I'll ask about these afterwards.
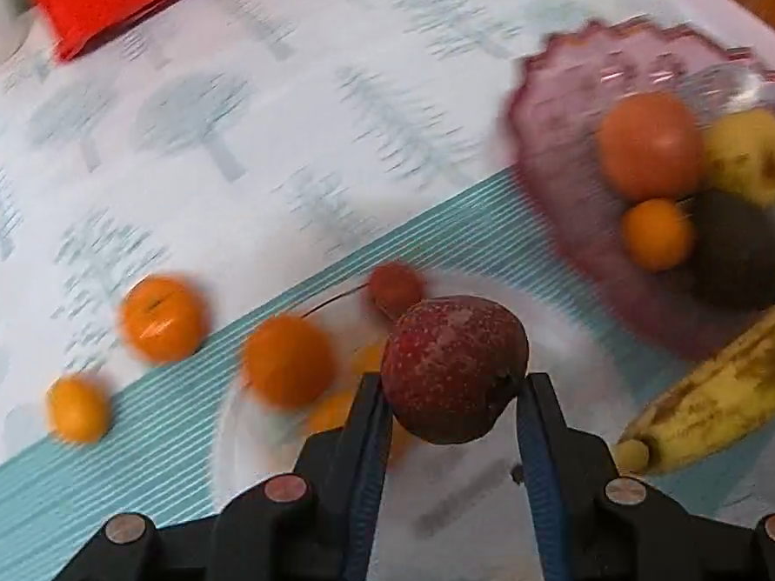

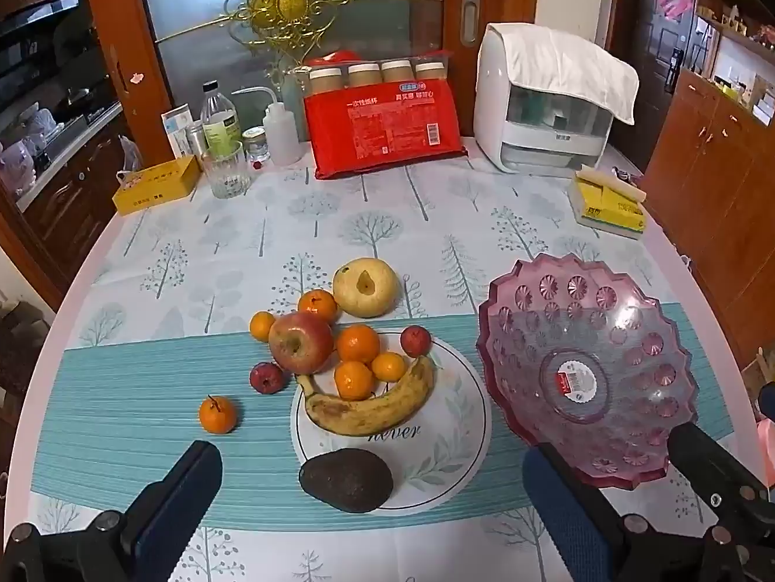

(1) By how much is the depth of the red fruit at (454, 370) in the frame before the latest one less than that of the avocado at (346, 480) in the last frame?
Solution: 6.9 in
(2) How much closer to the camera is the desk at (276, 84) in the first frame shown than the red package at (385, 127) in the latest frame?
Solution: 7.1 in
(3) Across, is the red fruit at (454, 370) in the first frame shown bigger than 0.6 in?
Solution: yes
